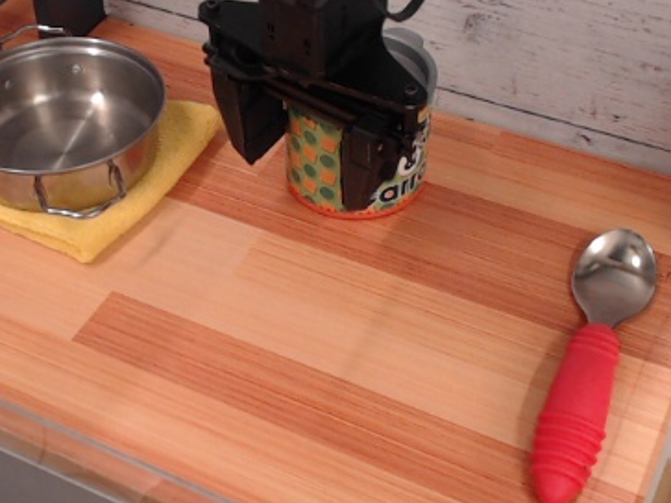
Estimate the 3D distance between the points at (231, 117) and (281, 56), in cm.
5.1
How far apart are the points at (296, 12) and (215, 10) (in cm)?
5.8
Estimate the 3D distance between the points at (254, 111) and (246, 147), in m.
0.016
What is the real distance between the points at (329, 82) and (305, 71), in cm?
1.0
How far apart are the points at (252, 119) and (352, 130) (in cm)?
5.8
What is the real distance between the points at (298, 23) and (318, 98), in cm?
4.2
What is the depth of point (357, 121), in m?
0.426
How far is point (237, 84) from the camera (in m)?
0.444
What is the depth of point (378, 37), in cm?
42.7
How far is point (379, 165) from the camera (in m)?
0.427
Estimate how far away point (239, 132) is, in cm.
46.8
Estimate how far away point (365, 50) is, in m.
0.423
